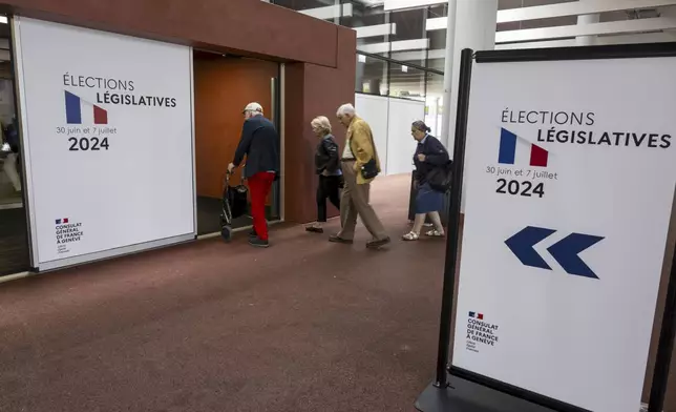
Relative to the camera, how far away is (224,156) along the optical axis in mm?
7965

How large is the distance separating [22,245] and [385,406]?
4437 mm

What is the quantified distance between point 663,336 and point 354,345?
1701 millimetres

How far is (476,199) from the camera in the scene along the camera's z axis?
2.26 metres

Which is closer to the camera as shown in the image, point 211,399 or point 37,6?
point 211,399

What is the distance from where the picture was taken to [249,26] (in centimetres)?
557

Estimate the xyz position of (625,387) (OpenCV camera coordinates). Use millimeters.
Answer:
(1155, 728, 2021)

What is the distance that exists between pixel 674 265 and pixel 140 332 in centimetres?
297

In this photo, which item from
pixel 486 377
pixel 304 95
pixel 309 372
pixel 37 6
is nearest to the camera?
pixel 486 377

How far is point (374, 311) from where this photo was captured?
12.2 feet

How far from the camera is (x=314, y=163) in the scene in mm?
6773

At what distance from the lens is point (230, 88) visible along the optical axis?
7.66 metres

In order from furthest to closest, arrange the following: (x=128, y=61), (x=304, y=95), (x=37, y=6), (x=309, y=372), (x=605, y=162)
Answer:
(x=304, y=95) → (x=128, y=61) → (x=37, y=6) → (x=309, y=372) → (x=605, y=162)

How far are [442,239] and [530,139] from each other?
13.4 ft

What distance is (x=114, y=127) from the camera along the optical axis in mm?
4727

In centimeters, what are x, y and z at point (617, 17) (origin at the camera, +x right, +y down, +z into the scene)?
(844, -569, 1516)

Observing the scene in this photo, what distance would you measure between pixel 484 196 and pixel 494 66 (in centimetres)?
56

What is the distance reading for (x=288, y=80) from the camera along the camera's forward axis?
21.6 feet

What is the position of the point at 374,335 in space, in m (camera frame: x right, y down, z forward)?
(0.24, 0.85, 3.29)

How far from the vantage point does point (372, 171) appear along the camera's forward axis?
5332 mm

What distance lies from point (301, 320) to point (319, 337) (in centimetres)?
32

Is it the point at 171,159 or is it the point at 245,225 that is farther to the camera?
the point at 245,225
